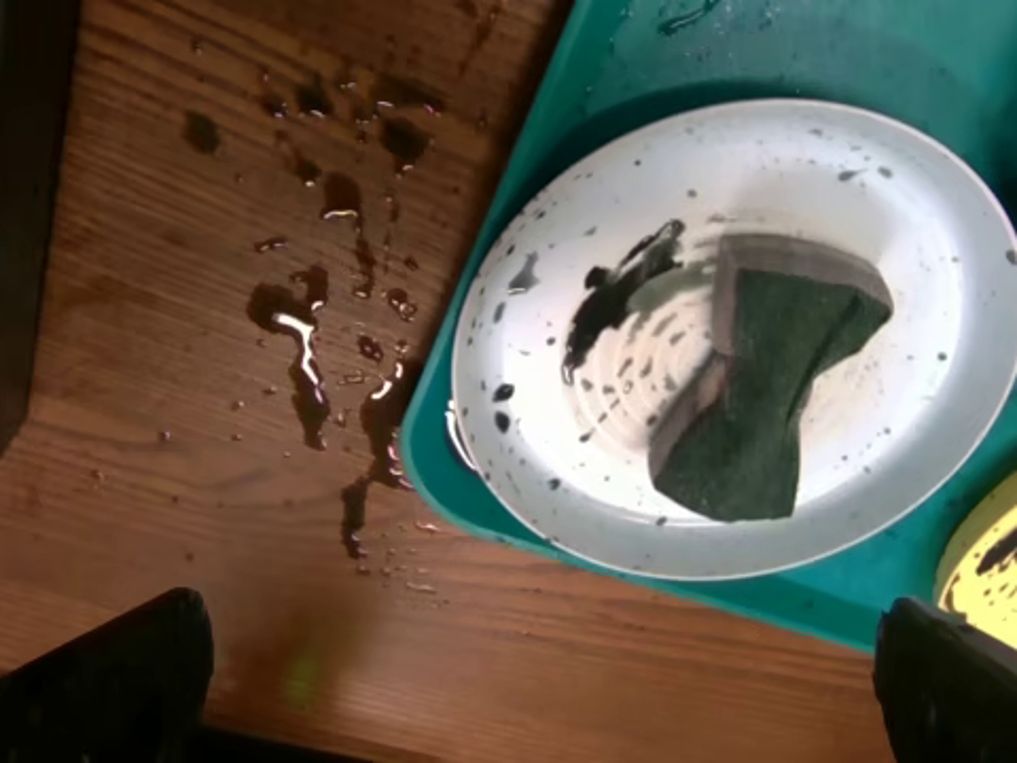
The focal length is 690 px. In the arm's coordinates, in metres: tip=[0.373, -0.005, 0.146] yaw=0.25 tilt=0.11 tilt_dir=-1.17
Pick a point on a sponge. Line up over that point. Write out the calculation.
Sponge: pixel (804, 308)
Going straight down, the gripper lands at: (535, 243)
Gap right in the picture ≈ 0.078 m
Gap up in the picture ≈ -0.009 m
Picture right, in the arm's axes = (cos(yaw), sin(yaw)) = (cos(0.25), sin(0.25)) = (0.969, 0.247)
Picture up, in the arm's axes = (-sin(yaw), cos(yaw)) = (-0.247, 0.969)
Move = gap right × picture right + gap up × picture up = 0.078 × (0.969, 0.247) + (-0.009) × (-0.247, 0.969) = (0.078, 0.011) m
Goal = tip + move = (0.373, -0.005) + (0.078, 0.011) = (0.451, 0.006) m
Length of the move = √(0.078² + 0.011²) = 0.079 m
Lined up to begin with (within 0.02 m)? 0.079 ≥ 0.02, so no
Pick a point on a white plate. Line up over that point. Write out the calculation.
White plate: pixel (812, 170)
Going straight down, the gripper lands at: (535, 243)
Gap right in the picture ≈ 0.085 m
Gap up in the picture ≈ 0.024 m
Picture right, in the arm's axes = (cos(yaw), sin(yaw)) = (cos(0.25), sin(0.25)) = (0.969, 0.247)
Picture up, in the arm's axes = (-sin(yaw), cos(yaw)) = (-0.247, 0.969)
Move = gap right × picture right + gap up × picture up = 0.085 × (0.969, 0.247) + 0.024 × (-0.247, 0.969) = (0.076, 0.044) m
Goal = tip + move = (0.373, -0.005) + (0.076, 0.044) = (0.449, 0.039) m
Length of the move = √(0.076² + 0.044²) = 0.088 m
Lined up to begin with (within 0.02 m)? 0.088 ≥ 0.02, so no
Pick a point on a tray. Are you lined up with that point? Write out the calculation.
Tray: pixel (954, 64)
Going straight down, the gripper lands at: (535, 243)
Gap right in the picture ≈ 0.118 m
Gap up in the picture ≈ 0.053 m
Picture right, in the arm's axes = (cos(yaw), sin(yaw)) = (cos(0.25), sin(0.25)) = (0.969, 0.247)
Picture up, in the arm's axes = (-sin(yaw), cos(yaw)) = (-0.247, 0.969)
Move = gap right × picture right + gap up × picture up = 0.118 × (0.969, 0.247) + 0.053 × (-0.247, 0.969) = (0.101, 0.081) m
Goal = tip + move = (0.373, -0.005) + (0.101, 0.081) = (0.474, 0.076) m
Length of the move = √(0.101² + 0.081²) = 0.129 m
Lined up (within 0.02 m)? 0.129 ≥ 0.02, so no
